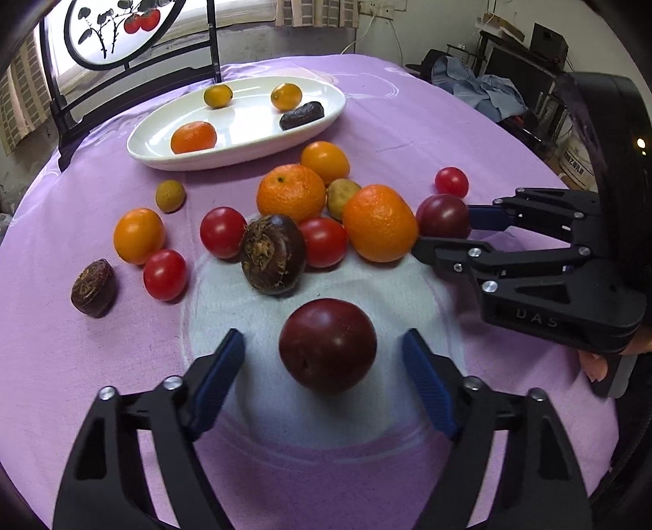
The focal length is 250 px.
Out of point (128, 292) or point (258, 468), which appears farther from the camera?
point (128, 292)

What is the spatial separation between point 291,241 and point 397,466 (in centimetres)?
12.2

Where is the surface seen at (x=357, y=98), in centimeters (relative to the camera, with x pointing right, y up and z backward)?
(5.1, 24.6, -30.2)

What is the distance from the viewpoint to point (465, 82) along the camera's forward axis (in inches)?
28.65

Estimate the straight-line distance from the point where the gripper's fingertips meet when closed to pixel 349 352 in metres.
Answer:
0.042

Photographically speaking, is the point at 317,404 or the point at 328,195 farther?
the point at 328,195

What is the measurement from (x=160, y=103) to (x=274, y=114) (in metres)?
0.285

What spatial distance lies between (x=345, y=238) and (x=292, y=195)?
4.0 cm

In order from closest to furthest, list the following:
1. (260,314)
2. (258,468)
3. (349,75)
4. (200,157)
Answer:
(258,468), (260,314), (200,157), (349,75)

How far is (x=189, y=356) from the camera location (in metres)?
0.114

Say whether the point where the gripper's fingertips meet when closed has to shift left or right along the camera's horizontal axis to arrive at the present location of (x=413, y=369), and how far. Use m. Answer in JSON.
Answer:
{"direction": "right", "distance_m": 0.040}

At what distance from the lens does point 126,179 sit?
19.6 centimetres

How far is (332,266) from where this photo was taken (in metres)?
0.149

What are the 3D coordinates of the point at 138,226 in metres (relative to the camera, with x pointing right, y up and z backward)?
(-0.116, 0.027, -0.126)

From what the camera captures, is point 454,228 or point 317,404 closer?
point 317,404

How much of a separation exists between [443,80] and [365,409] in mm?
1233

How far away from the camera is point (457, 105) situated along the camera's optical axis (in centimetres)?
34.6

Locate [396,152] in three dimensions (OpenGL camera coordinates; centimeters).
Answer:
(7.5, 11.8, -22.9)

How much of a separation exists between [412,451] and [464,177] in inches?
7.85

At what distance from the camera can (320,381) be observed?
0.295 feet

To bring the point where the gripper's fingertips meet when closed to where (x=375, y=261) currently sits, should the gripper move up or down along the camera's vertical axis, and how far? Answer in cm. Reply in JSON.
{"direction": "up", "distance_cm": 3.9}

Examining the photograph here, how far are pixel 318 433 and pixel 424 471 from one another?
58 mm

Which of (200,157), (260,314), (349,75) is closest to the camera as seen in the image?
(260,314)

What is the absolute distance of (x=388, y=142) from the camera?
23.9cm

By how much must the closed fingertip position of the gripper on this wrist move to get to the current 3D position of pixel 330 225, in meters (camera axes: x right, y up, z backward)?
(0.005, 0.058, -0.005)

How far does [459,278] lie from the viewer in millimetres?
149

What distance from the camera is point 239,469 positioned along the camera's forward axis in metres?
0.084
